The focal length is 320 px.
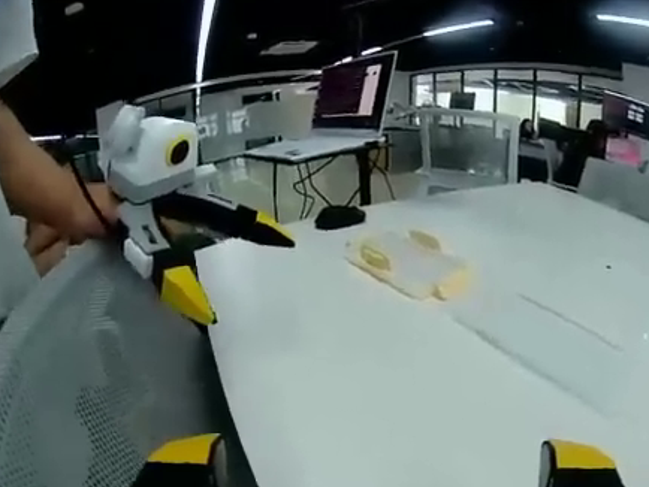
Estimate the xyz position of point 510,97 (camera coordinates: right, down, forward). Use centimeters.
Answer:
(280.5, -247.4, 402.0)

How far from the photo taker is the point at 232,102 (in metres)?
5.060

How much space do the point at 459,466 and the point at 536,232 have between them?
523 mm

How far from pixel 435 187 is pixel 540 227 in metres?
0.886

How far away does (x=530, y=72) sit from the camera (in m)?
3.589

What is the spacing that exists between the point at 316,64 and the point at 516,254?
5787mm

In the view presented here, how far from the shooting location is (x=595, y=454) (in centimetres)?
5.2

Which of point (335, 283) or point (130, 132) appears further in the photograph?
point (335, 283)

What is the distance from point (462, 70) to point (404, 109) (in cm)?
131.4

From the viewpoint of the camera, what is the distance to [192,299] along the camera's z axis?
0.200m

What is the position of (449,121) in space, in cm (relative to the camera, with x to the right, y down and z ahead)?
(50.0, -53.3, 118.9)

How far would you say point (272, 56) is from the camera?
15.644 ft

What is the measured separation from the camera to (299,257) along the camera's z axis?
1.657ft

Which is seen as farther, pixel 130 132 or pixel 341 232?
pixel 341 232

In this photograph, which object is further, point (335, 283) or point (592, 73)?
point (592, 73)

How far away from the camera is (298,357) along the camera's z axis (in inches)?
11.45

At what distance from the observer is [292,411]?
9.10 inches
